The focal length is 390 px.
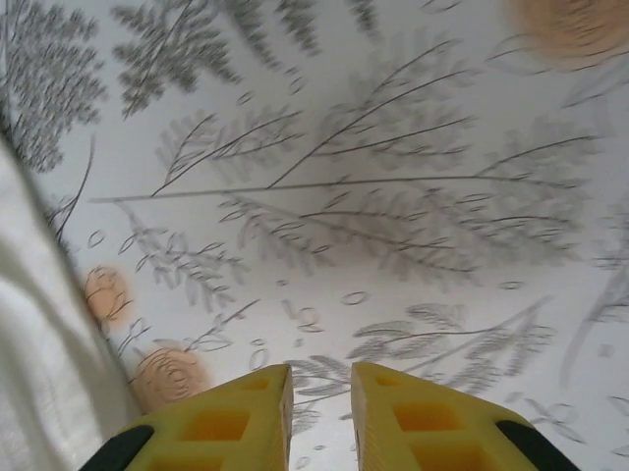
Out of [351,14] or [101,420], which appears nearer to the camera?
[351,14]

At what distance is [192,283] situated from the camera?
0.425 ft

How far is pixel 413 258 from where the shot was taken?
118 mm

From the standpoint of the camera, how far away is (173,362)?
13.5 cm

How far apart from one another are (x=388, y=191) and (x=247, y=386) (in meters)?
0.068

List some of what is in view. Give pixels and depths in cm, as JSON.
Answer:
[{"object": "floral table", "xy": [393, 196], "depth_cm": 11.6}]

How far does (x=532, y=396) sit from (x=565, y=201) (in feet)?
0.200

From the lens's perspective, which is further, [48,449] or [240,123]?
[48,449]

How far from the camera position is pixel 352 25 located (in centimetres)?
11.1

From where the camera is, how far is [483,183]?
0.112 meters

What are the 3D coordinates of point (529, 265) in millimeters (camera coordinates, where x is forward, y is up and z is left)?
(113, -9, -63)

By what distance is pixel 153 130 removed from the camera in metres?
0.124

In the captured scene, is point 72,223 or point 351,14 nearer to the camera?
point 351,14

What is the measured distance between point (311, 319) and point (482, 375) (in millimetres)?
57

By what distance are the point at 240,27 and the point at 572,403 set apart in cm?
15.4

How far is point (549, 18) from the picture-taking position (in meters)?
0.103

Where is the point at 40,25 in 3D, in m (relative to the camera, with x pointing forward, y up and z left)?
(0.125, 0.069, 0.091)

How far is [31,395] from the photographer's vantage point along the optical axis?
0.478ft
